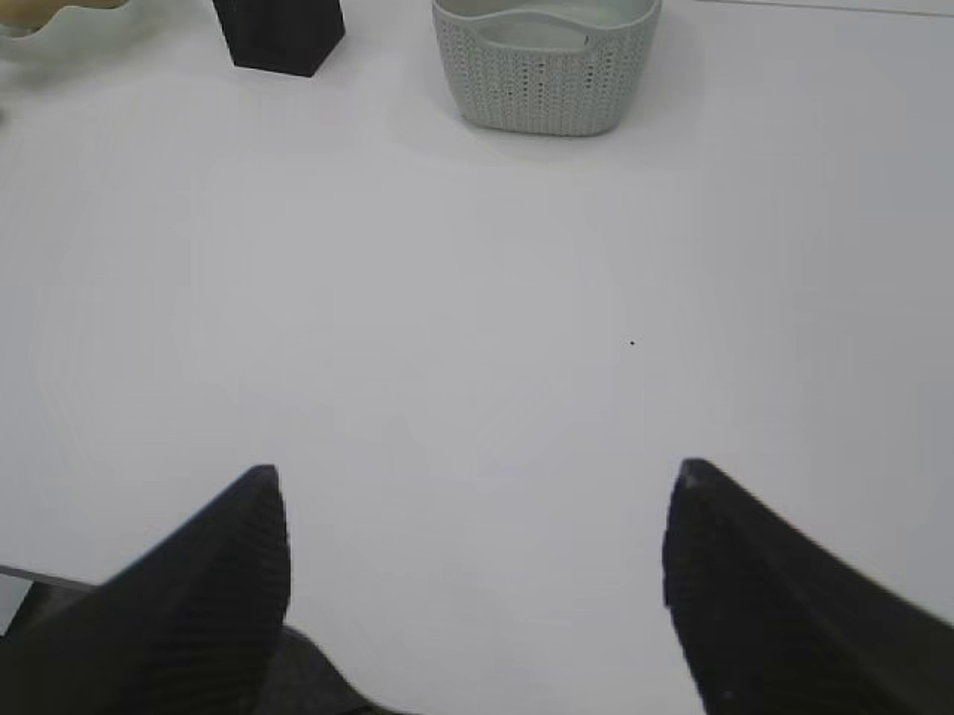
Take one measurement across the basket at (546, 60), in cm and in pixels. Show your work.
Actual span ≈ 13.3 cm
Edge pixels: (444, 68), (643, 68)
Apparent span = 643 - 444 = 199 px
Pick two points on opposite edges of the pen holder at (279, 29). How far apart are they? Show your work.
Actual span ≈ 8.9 cm
Edge pixels: (225, 38), (340, 38)
Apparent span = 340 - 225 = 115 px
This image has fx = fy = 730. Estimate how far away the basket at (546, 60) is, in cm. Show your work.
Depth = focal length * actual span / apparent span = 730 * 13.3 / 199 = 48.8 cm
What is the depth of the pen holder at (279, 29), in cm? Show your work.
Depth = focal length * actual span / apparent span = 730 * 8.9 / 115 = 56.5 cm
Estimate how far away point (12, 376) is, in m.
0.41
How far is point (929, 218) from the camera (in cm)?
45.7
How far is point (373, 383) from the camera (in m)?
0.39
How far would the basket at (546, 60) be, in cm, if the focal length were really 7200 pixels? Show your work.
Depth = focal length * actual span / apparent span = 7200 * 13.3 / 199 = 481.2 cm
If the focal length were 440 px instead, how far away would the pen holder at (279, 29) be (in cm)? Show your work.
Depth = focal length * actual span / apparent span = 440 * 8.9 / 115 = 34.1 cm
